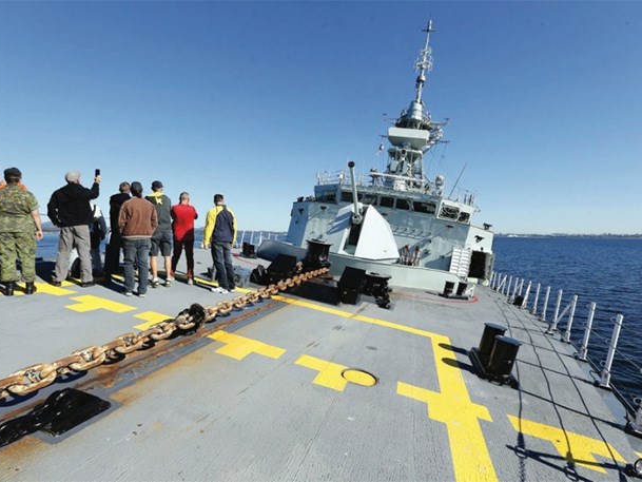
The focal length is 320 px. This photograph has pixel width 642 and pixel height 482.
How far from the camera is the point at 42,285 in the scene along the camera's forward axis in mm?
5215

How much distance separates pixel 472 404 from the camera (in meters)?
3.27

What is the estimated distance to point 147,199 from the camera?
218 inches

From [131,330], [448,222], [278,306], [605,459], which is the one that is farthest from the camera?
[448,222]

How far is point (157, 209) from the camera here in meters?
5.89

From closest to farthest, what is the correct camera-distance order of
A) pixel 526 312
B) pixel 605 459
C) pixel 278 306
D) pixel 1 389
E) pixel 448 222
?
1. pixel 1 389
2. pixel 605 459
3. pixel 278 306
4. pixel 526 312
5. pixel 448 222

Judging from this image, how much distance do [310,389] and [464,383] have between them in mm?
1936

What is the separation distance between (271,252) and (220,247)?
796 centimetres

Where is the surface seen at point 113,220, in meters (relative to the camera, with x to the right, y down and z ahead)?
(-3.90, -0.38, 5.93)

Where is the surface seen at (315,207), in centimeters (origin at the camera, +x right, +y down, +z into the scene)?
(-22, -144, 1347)

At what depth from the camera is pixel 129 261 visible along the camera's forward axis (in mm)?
5119

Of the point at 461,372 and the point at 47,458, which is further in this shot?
the point at 461,372

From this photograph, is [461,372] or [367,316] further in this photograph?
[367,316]

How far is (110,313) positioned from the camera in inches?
170

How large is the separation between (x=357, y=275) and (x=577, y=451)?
4193mm

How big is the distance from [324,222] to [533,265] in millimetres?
53650

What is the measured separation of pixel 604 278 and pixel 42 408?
155 ft

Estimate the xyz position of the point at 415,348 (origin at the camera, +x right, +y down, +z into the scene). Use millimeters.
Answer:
(1398, 1581, 4667)

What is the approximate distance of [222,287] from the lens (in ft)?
20.9

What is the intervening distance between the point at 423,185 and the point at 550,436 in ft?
46.4

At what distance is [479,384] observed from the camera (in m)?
3.79

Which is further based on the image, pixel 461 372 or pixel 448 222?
pixel 448 222

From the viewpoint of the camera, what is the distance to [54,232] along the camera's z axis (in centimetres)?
565
